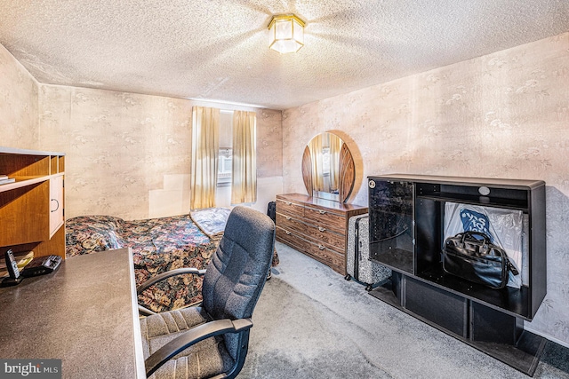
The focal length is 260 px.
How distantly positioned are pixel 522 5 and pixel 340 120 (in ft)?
7.45

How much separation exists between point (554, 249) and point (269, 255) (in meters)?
2.30

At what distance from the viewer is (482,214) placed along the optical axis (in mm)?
2299

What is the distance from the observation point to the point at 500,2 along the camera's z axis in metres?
1.55

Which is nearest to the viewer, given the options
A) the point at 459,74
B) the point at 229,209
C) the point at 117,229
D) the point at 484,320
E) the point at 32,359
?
the point at 32,359

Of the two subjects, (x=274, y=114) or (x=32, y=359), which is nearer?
(x=32, y=359)

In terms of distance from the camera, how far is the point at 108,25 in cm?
181

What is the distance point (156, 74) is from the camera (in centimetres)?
281

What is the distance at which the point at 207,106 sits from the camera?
4.16 meters

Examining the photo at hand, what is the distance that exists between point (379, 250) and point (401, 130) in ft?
4.59

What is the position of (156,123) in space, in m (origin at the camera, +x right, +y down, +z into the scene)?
(-1.91, -0.98, 3.83)

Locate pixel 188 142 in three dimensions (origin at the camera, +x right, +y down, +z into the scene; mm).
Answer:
(-1530, -747, 4098)

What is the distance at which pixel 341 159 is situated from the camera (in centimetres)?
364

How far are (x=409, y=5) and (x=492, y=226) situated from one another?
6.21ft

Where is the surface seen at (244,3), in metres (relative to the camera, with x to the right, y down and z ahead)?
(-0.24, -1.13, 1.57)

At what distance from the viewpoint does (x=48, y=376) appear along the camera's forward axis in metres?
0.79

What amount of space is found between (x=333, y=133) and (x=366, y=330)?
254 cm

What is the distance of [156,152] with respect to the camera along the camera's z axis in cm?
387

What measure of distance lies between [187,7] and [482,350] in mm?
3153

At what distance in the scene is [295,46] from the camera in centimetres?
185

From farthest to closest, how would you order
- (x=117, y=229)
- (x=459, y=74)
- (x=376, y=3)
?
(x=117, y=229) > (x=459, y=74) > (x=376, y=3)

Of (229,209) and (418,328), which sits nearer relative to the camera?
(418,328)
